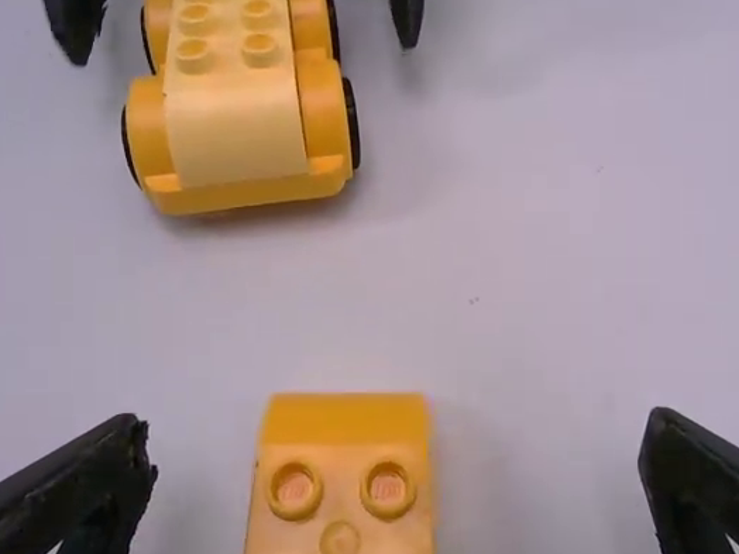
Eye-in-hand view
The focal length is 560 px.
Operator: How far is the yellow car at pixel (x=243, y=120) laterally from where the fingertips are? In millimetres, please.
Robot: Around 37 mm to the left.
